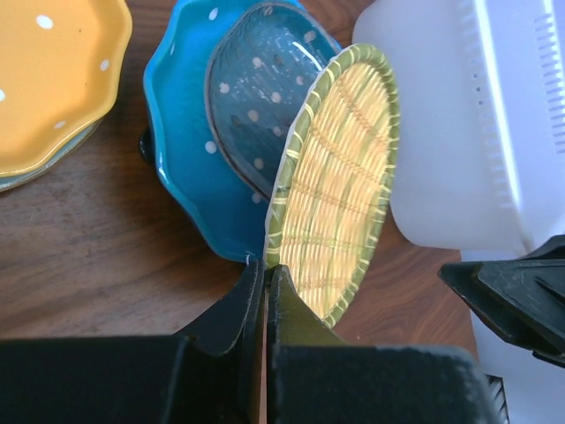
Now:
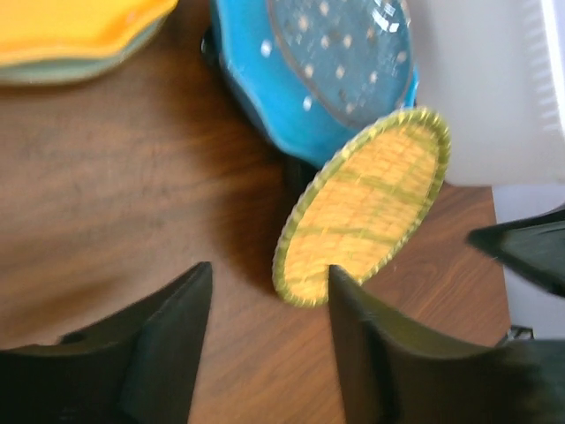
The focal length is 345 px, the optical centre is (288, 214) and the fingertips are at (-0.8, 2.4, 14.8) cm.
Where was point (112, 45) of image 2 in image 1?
[35, 159]
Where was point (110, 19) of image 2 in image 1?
[37, 128]
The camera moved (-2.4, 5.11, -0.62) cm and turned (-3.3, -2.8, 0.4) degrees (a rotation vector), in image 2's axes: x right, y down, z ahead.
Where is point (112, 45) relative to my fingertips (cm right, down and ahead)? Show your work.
Match in image 1: (35, 159)
Lens distortion: small
With the camera's turn undone = (35, 159) rotated by (3.3, 2.8, -0.4) degrees = (57, 142)
Shift in y = 142 - 45 = 97 px
Pixels from centre = 142 - 214 = -72 px
Depth = (focal length × move down - pixels from centre × move ahead) / shift = (345 × 5.11 - (-72) × (-0.62)) / 97 = (1762.95 - 44.64) / 97 = 1718.31 / 97 = 17.7 cm
Right of the camera = (x - centre x) × depth / focal length = (112 - 288) × 17.7 / 345 = -9.0 cm
Down from the camera = (y - centre y) × depth / focal length = (45 - 214) × 17.7 / 345 = -8.7 cm
Offset = (right, down, depth) - fingertips = (-9.0, -8.7, 17.7) - (-0.8, 2.4, 14.8) = (-8.2, -11.1, 2.9) cm
Between the fingers? no
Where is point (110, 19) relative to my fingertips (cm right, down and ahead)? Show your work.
Match in image 1: (37, 128)
Lens distortion: small
With the camera's turn undone = (37, 128) rotated by (3.3, 2.8, -0.4) degrees = (58, 112)
Shift in y = 112 - 19 = 93 px
Pixels from centre = 112 - 214 = -102 px
Depth = (focal length × move down - pixels from centre × move ahead) / shift = (345 × 5.11 - (-102) × (-0.62)) / 93 = (1762.95 - 63.24) / 93 = 1699.71 / 93 = 18.3 cm
Right of the camera ≈ -9.6 cm
Down from the camera ≈ -10.5 cm
Offset = (right, down, depth) - fingertips = (-9.6, -10.5, 18.3) - (-0.8, 2.4, 14.8) = (-8.8, -12.9, 3.5) cm
Between the fingers? no
